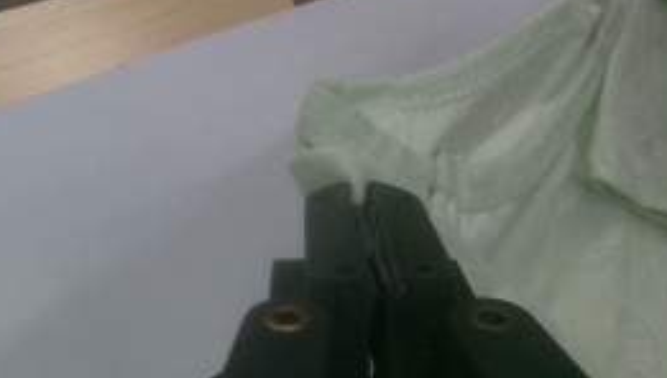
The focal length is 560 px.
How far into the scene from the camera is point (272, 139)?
0.23 metres

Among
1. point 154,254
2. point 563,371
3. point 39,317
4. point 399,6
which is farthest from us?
point 399,6

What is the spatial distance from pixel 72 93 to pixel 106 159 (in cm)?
4.3

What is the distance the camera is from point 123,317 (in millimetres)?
172

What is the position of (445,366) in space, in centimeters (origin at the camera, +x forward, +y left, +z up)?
(7.0, -1.4, -2.2)

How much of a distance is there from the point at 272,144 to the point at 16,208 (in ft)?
0.33

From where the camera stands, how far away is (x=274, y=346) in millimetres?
66

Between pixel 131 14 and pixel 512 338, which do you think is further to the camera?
pixel 131 14

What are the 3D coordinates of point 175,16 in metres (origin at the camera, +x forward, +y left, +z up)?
(0.320, 0.093, 0.101)

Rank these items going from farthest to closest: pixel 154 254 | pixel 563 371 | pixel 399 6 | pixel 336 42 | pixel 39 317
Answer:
pixel 399 6 → pixel 336 42 → pixel 154 254 → pixel 39 317 → pixel 563 371

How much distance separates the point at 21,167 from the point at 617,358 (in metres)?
0.22

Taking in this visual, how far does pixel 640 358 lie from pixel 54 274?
0.631 ft

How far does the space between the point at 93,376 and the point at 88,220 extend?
0.06 meters

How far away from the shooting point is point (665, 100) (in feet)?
0.62

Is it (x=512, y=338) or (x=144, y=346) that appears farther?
(x=144, y=346)

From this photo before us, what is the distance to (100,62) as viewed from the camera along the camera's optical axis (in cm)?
28.3

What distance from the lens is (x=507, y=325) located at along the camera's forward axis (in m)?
0.07

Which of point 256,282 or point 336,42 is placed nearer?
point 256,282

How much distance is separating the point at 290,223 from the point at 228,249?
26 mm

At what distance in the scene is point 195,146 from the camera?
0.738 ft

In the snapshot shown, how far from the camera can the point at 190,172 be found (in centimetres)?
21.6

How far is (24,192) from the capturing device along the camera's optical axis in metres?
0.20

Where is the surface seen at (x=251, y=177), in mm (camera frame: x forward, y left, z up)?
(219, 33, 4)
